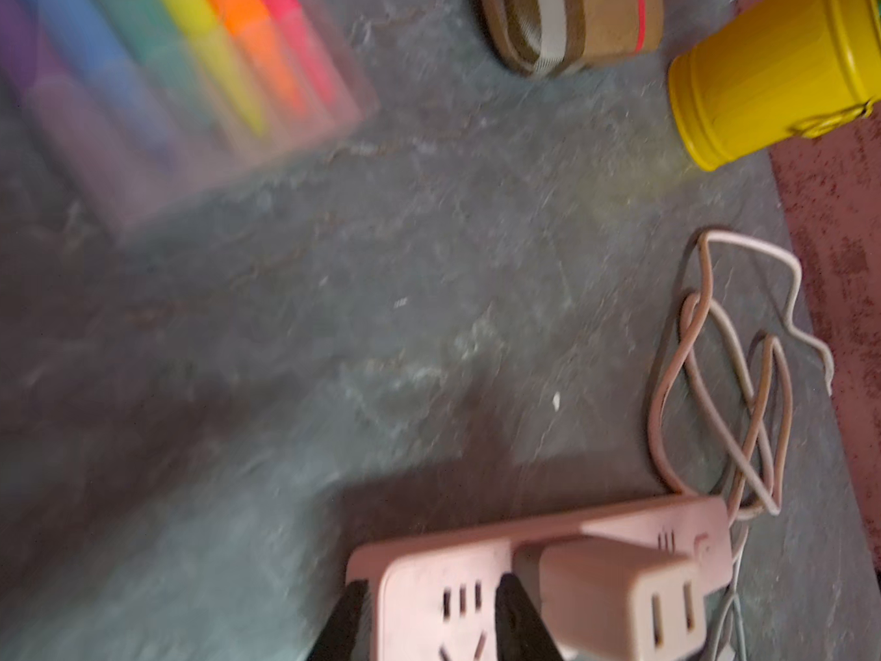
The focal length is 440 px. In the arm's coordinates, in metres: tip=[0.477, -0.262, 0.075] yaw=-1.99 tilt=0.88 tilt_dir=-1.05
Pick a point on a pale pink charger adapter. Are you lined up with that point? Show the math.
Pale pink charger adapter: pixel (616, 568)
Spot straight below the gripper: (325, 547)
Gap right in the image ~ 0.060 m
Gap up in the image ~ -0.002 m
Image right, in the arm's axes = (cos(yaw), sin(yaw)) = (cos(-1.99), sin(-1.99)) = (-0.407, -0.913)
Image up, in the arm's axes = (-sin(yaw), cos(yaw)) = (0.913, -0.407)
Move = gap right * image right + gap up * image up = 0.060 * (-0.407, -0.913) + (-0.002) * (0.913, -0.407) = (-0.026, -0.054) m
Goal = tip + move = (0.477, -0.262) + (-0.026, -0.054) = (0.451, -0.316) m
Length of the move = sqrt((-0.026)**2 + (-0.054)**2) = 0.060 m
Lined up (within 0.02 m)? 0.060 >= 0.02, so no
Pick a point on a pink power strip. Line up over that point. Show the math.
Pink power strip: pixel (431, 576)
Spot straight below the gripper: (325, 547)
Gap right in the image ~ 0.021 m
Gap up in the image ~ -0.006 m
Image right, in the arm's axes = (cos(yaw), sin(yaw)) = (cos(-1.99), sin(-1.99)) = (-0.407, -0.913)
Image up, in the arm's axes = (-sin(yaw), cos(yaw)) = (0.913, -0.407)
Move = gap right * image right + gap up * image up = 0.021 * (-0.407, -0.913) + (-0.006) * (0.913, -0.407) = (-0.014, -0.017) m
Goal = tip + move = (0.477, -0.262) + (-0.014, -0.017) = (0.463, -0.279) m
Length of the move = sqrt((-0.014)**2 + (-0.017)**2) = 0.022 m
Lined up to begin with (within 0.02 m)? 0.022 >= 0.02, so no
